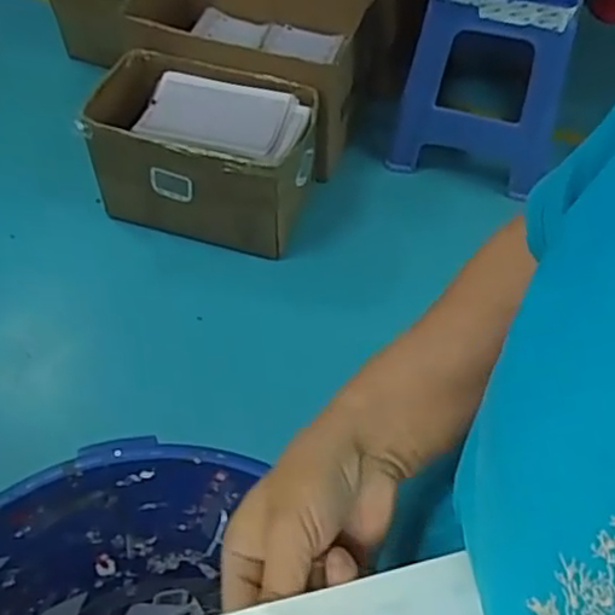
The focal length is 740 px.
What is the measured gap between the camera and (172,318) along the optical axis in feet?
5.044

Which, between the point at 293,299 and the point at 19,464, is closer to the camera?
the point at 19,464

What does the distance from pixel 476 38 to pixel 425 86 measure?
0.139 metres

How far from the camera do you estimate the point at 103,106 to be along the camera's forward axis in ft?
4.950

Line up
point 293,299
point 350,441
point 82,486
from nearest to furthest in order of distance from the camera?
point 350,441 < point 82,486 < point 293,299

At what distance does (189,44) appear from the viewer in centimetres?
155.6

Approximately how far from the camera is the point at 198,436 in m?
1.561

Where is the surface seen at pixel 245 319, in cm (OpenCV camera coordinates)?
(-13.0, 2.5, 156.6)

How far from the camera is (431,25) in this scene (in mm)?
1478

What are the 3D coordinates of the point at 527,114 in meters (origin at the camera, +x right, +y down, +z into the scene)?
(0.465, -0.409, 1.559)

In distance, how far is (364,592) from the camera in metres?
0.336

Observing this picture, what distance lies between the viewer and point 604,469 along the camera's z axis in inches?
9.12

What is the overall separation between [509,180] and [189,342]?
79.8cm

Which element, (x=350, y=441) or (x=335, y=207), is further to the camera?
(x=335, y=207)

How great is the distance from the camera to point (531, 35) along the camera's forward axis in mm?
1434

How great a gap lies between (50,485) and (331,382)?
37.36 inches

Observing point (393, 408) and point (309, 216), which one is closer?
point (393, 408)

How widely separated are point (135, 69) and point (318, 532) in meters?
1.411

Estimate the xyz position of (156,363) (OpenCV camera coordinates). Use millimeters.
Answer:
(-313, 115, 1537)

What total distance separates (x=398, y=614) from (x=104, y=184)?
1423 mm

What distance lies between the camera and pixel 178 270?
5.188 feet

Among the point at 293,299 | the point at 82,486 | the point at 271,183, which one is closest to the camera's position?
the point at 82,486

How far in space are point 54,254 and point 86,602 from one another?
2.785 feet
